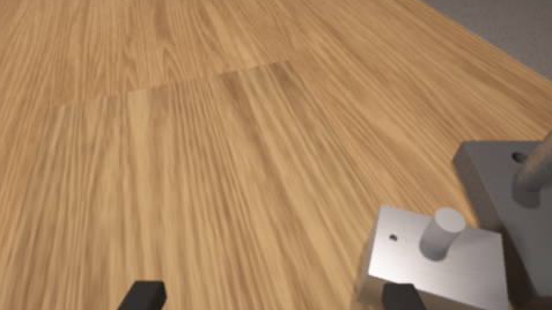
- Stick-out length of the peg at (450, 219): 2.1 cm
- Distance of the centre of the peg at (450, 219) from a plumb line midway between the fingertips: 9.6 cm
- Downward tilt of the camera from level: 47°
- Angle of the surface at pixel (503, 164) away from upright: 90°
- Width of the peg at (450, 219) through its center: 1.4 cm
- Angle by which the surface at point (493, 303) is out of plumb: 90°
